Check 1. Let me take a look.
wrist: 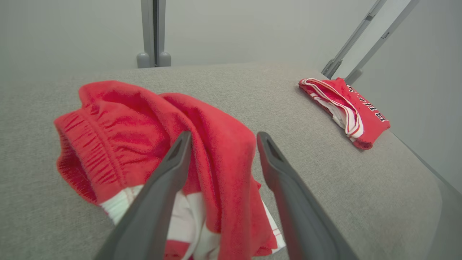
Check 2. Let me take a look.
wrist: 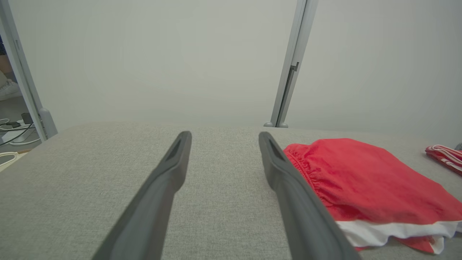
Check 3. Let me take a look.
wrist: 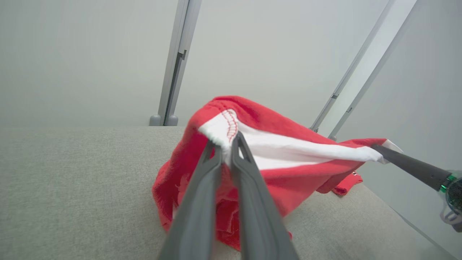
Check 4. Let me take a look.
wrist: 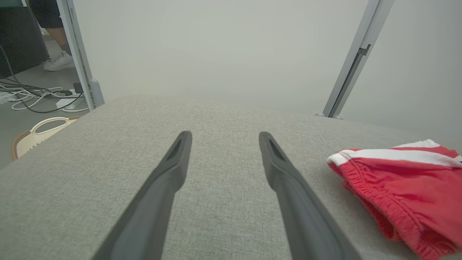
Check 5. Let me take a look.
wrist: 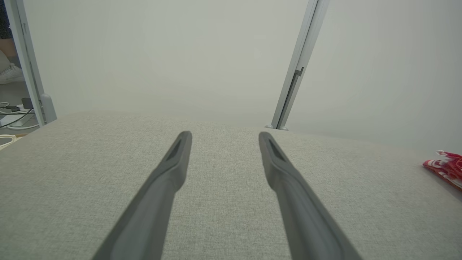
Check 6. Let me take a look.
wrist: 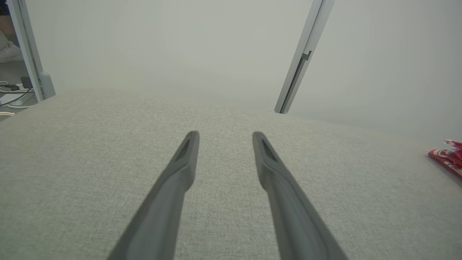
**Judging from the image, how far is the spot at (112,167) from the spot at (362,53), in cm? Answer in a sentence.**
The distance separating the spot at (112,167) and the spot at (362,53) is roughly 83.3 centimetres.

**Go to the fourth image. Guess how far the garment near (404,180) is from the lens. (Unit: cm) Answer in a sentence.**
The depth of the garment near (404,180) is 16.7 centimetres.

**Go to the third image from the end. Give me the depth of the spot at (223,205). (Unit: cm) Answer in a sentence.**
Looking through the camera, the spot at (223,205) is about 18.3 centimetres away.

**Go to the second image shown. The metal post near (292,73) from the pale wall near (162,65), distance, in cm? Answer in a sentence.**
A string stretched from the metal post near (292,73) to the pale wall near (162,65) would measure 50.2 centimetres.

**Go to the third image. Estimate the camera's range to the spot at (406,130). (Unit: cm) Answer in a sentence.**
The camera's distance to the spot at (406,130) comes out to 101.9 centimetres.

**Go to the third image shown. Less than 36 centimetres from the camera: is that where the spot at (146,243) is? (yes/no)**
yes

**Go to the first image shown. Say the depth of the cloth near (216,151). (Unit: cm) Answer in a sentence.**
Looking through the camera, the cloth near (216,151) is about 10.5 centimetres away.

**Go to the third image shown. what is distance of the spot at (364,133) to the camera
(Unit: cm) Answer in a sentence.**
The spot at (364,133) lies at roughly 118.9 centimetres from the camera.

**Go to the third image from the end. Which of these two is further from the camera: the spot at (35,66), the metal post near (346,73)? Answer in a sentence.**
Given the spot at (35,66) and the metal post near (346,73), the farther one from the lens is the spot at (35,66).

